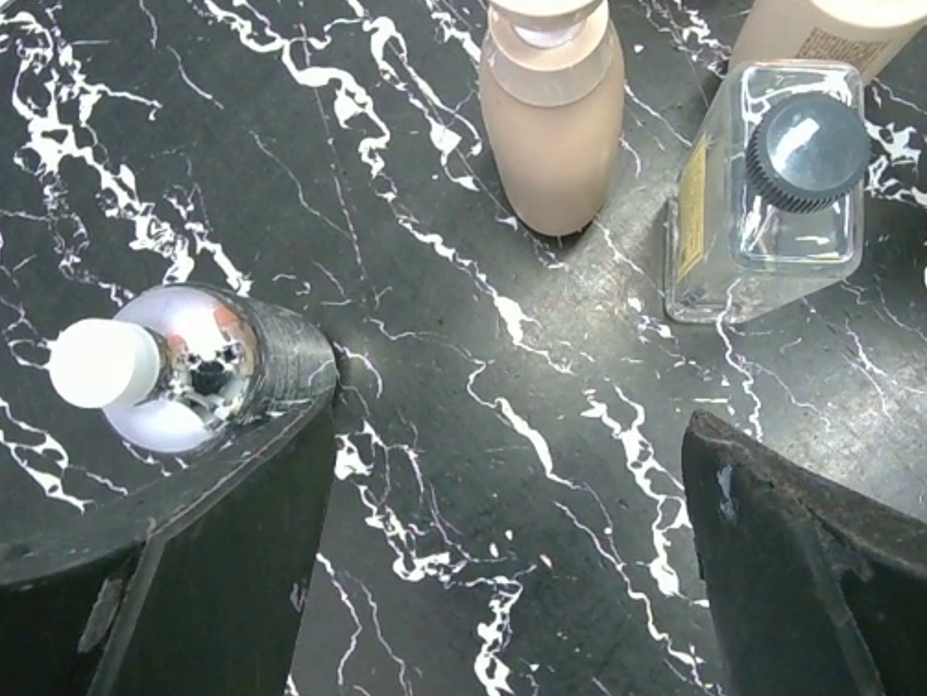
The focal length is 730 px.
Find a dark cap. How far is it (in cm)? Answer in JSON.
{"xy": [807, 156], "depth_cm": 21.9}
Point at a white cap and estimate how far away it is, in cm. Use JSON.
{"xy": [106, 362], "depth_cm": 24.5}
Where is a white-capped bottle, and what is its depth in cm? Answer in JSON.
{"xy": [196, 362], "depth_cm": 27.7}
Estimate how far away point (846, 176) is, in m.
0.218
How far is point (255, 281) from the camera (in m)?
0.417
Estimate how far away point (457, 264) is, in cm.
40.9
